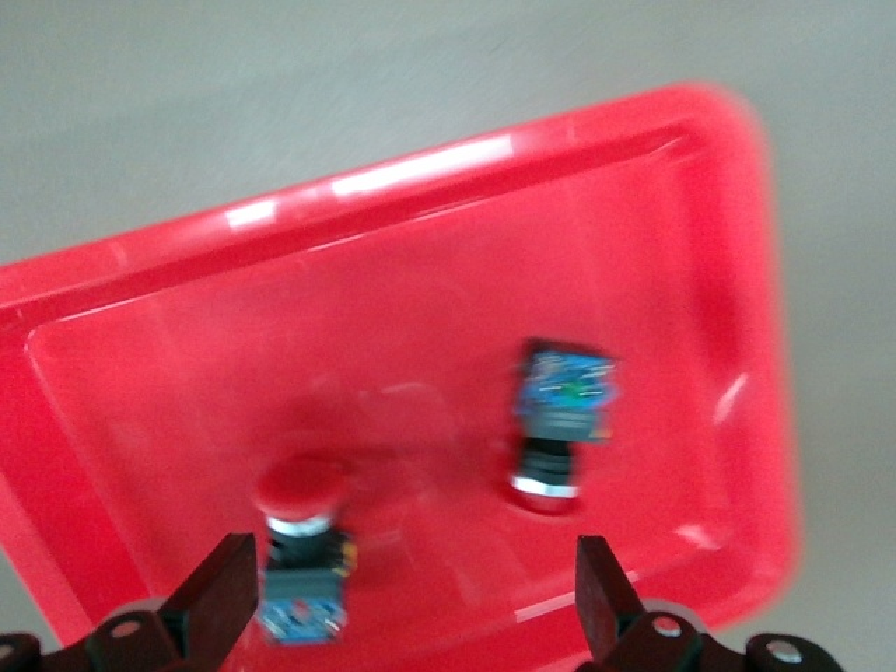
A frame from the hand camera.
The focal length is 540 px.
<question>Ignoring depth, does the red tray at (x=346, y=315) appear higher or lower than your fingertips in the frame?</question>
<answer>Higher</answer>
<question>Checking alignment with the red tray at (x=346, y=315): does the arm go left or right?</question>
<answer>Left</answer>
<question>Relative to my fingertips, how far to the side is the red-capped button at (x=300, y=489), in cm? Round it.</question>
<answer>5 centimetres to the left</answer>
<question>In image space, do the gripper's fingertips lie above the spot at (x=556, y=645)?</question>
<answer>Yes</answer>
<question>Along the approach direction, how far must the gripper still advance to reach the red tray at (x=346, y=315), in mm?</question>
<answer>76 millimetres</answer>
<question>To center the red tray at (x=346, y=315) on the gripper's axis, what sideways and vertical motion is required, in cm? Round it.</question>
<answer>4 centimetres to the left, 7 centimetres up</answer>
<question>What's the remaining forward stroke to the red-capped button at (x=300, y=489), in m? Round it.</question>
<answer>0.07 metres</answer>
